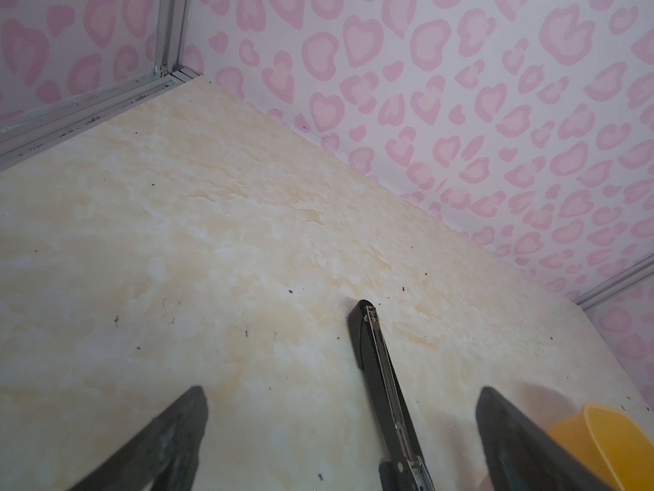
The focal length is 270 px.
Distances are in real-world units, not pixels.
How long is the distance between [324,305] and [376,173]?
404 mm

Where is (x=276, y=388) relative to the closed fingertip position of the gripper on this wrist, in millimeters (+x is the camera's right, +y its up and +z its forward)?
(-45, -62, 140)

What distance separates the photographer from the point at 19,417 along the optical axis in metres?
0.159

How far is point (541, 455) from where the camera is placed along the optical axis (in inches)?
2.44

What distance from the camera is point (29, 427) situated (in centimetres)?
15.9

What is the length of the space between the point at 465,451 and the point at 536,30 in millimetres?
612

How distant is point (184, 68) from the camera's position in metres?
0.536

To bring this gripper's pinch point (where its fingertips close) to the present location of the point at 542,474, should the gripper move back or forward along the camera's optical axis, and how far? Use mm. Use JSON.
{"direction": "back", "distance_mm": 33}

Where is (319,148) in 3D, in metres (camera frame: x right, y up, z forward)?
(-0.016, 0.188, 0.570)

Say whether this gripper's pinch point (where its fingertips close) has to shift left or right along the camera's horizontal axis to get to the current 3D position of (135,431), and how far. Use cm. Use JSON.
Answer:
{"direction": "left", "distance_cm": 12.3}

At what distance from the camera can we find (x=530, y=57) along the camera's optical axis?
18.78 inches

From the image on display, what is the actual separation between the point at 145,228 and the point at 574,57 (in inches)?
28.06

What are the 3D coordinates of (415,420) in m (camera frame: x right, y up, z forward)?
(0.091, -0.168, 0.278)

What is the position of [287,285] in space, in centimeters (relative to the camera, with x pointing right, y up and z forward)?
(-4.3, -4.2, 30.7)

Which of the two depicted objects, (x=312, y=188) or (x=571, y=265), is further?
(x=571, y=265)

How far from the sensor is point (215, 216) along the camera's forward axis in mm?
319

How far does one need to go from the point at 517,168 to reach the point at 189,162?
2.125 ft

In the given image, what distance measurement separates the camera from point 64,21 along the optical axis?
334 millimetres

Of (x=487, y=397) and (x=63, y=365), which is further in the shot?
(x=63, y=365)

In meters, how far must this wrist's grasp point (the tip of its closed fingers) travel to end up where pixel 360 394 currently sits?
0.196

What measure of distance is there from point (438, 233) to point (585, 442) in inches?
15.03

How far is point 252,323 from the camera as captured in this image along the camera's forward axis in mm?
260

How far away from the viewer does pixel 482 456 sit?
0.948 feet

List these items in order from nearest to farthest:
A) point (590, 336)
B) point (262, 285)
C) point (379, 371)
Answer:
point (379, 371), point (262, 285), point (590, 336)

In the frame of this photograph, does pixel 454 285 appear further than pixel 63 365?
Yes

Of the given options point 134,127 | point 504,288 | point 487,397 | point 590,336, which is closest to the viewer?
point 487,397

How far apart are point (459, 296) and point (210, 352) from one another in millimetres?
410
